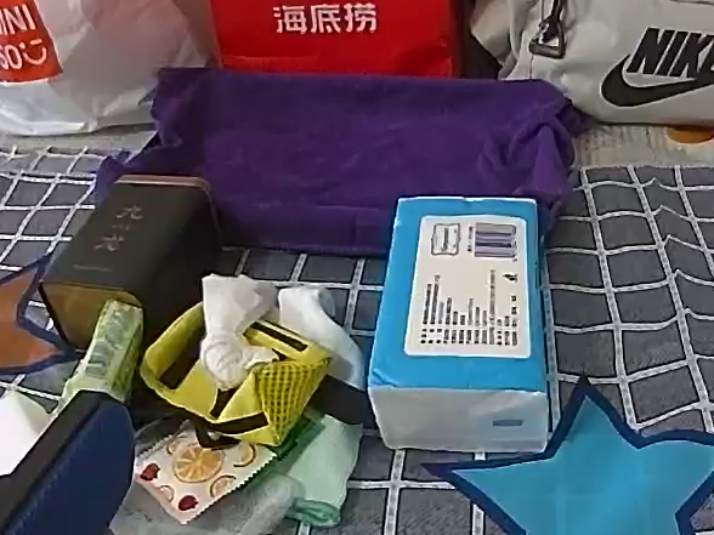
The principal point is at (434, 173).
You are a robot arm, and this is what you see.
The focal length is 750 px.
### Assuming the axes x forward, y left, z up, what is the location of the grey Nike pouch in cm relative to the camera?
62.0, -16.3, 13.8

### Where in 3D space is the blue tissue pack, relative to the camera? Use the camera axes x forward, y left, z up and give the answer in cm.
36.1, -0.4, -9.3

### I need the 3D location of the blue paper star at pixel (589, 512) in the camera's coordinate frame (x forward, y left, z up). What is it in cm?
34.6, -6.8, -16.4

